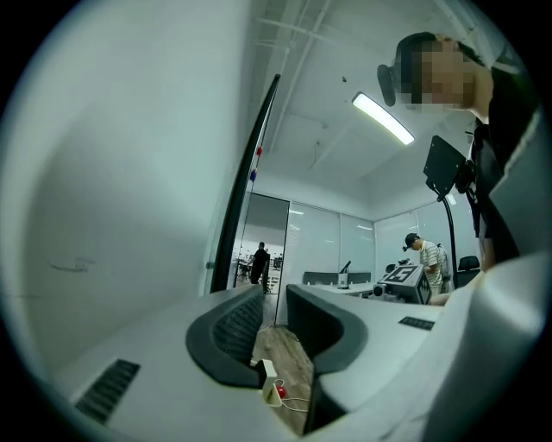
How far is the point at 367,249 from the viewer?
2732 mm

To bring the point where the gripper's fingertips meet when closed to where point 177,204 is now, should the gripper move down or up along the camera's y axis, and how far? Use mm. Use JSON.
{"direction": "up", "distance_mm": 164}

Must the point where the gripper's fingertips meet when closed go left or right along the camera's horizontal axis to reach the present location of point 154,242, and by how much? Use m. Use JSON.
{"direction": "left", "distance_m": 0.644}

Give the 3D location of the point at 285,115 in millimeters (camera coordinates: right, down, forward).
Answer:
(166, -1829, 1867)

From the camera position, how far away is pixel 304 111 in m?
1.758

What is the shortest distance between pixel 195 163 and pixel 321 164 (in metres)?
2.872

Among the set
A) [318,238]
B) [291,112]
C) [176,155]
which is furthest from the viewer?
[318,238]

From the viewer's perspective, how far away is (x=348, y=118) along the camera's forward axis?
1698 millimetres

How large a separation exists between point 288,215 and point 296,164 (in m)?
1.220

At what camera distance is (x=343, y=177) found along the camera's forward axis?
3009mm

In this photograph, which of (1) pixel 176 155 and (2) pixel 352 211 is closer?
(1) pixel 176 155

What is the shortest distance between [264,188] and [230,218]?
2.376 metres

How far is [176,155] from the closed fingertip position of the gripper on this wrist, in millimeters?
852

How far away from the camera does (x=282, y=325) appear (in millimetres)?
1900

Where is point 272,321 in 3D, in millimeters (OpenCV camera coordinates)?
(-58, 1768, 1966)

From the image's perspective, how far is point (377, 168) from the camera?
8.777 feet

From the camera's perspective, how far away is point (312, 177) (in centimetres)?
276.6

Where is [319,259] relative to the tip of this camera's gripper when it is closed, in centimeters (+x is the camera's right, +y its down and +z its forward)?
(83.9, 67.4, 226.2)

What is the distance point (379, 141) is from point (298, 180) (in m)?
1.899

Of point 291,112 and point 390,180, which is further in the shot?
point 390,180

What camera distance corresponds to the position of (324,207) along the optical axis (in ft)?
8.648

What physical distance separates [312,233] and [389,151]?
8.236 ft

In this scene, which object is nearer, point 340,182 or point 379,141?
point 379,141

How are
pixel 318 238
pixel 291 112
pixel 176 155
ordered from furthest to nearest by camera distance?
1. pixel 318 238
2. pixel 291 112
3. pixel 176 155

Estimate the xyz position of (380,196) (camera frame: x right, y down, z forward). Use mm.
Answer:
(2738, -656, 2811)

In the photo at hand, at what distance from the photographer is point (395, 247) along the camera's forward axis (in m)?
2.306

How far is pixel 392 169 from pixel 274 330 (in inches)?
167.40
